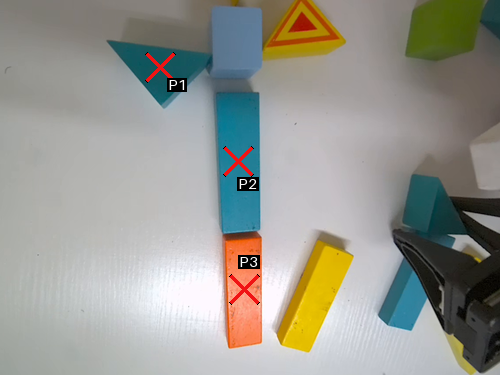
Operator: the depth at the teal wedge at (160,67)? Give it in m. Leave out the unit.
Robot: 0.167
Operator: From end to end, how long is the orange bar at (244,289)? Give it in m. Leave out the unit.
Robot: 0.091
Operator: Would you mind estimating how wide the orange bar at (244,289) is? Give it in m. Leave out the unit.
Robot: 0.030
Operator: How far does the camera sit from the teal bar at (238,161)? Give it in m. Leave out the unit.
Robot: 0.204
